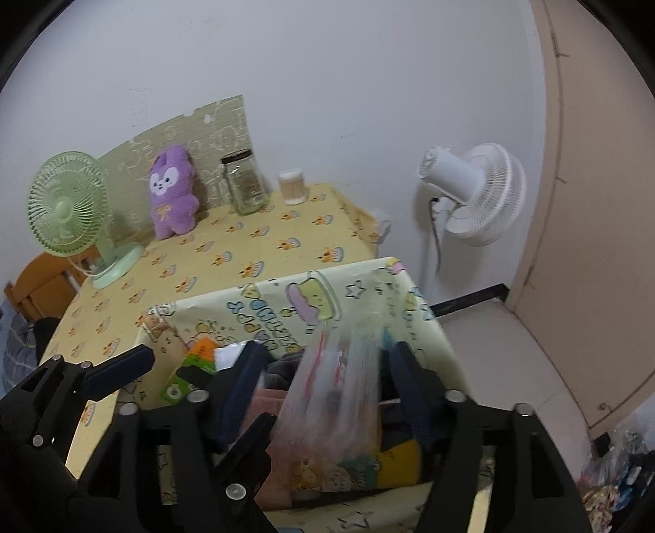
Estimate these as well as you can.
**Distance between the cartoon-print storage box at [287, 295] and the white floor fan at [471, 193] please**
22.0 inches

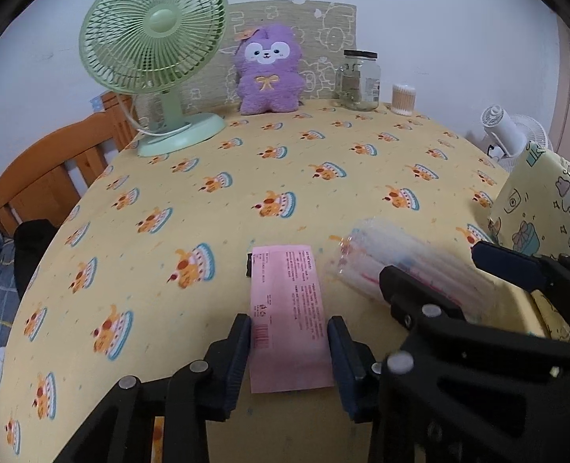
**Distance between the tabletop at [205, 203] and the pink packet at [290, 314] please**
5.7 inches

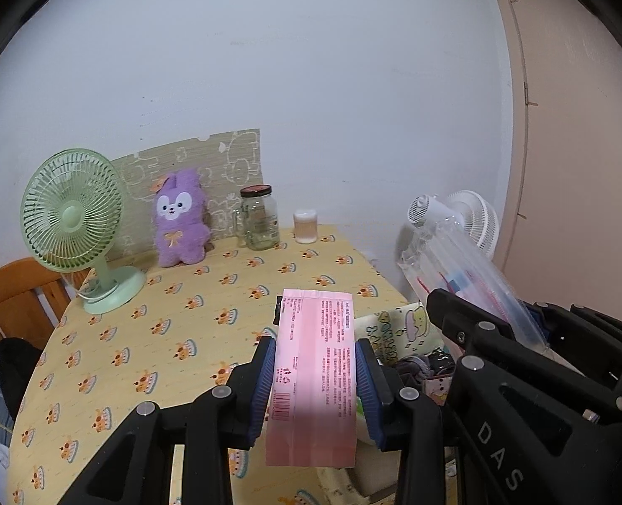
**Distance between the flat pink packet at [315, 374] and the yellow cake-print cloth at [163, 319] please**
14.6 inches

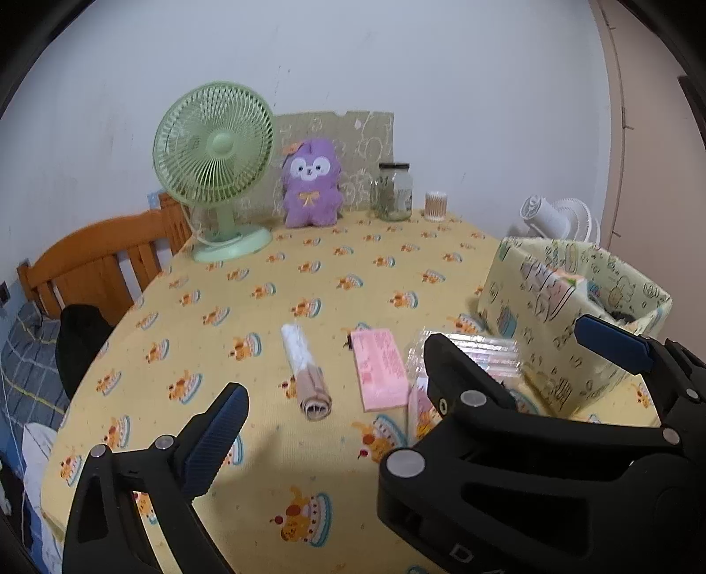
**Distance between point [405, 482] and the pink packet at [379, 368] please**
7.1 inches

